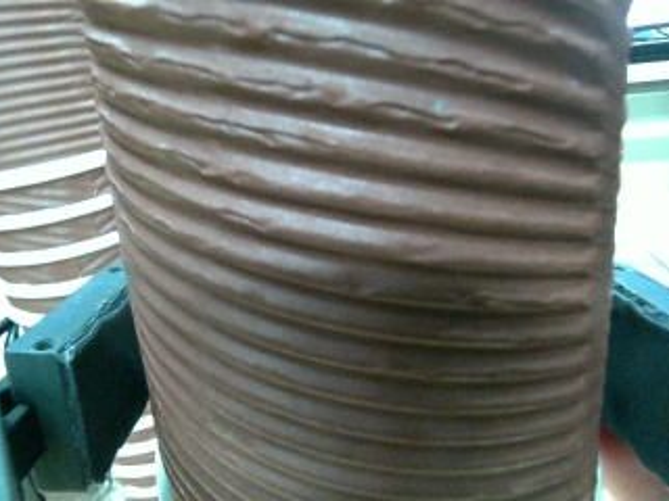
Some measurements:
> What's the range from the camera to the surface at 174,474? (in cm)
The camera is 6.7 cm from the surface at 174,474.
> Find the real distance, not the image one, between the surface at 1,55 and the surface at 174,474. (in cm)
I'd say 13.8 cm.
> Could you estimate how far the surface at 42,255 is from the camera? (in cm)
Its depth is about 15.5 cm.
